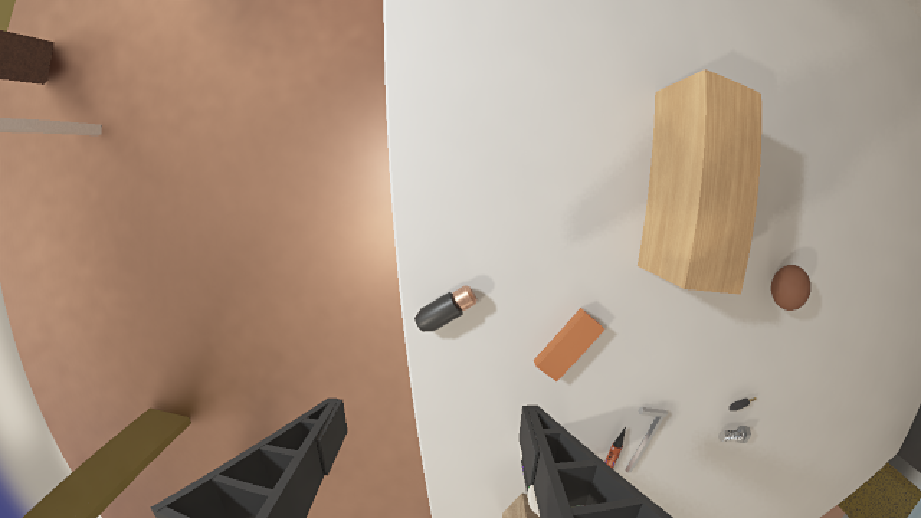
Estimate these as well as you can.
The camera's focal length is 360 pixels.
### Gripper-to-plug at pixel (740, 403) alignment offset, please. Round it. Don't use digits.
Right: twelve inches; down: four inches

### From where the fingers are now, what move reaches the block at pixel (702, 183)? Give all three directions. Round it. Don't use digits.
Right: six inches; up: four inches; forward: two inches

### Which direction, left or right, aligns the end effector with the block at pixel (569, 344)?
Right

